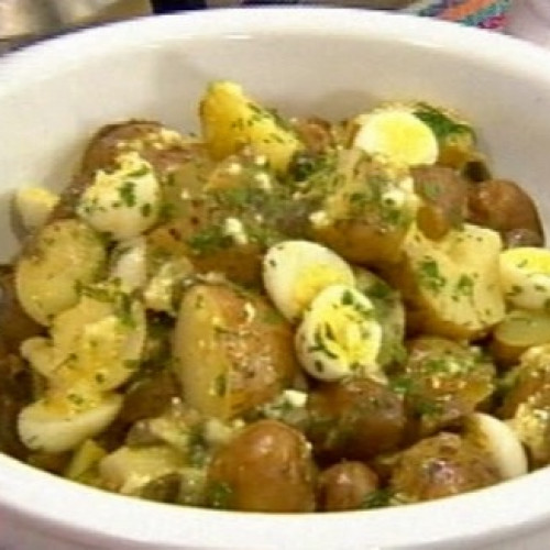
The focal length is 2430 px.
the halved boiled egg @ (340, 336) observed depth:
0.898 meters
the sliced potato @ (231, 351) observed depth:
0.886 meters
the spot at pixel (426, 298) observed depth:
0.936 meters
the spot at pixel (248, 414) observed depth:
0.885 meters
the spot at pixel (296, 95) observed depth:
1.080 meters
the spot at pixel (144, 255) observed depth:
0.945 meters
